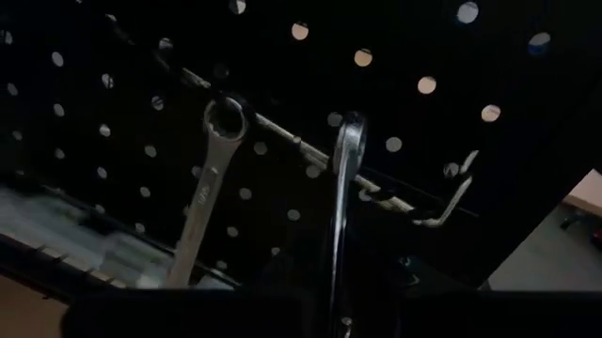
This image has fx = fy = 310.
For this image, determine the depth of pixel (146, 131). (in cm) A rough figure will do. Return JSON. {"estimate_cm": 19}
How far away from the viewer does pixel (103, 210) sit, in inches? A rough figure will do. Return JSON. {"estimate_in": 9}
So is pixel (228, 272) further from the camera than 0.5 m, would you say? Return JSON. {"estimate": false}
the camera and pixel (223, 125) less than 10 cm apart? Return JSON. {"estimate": false}
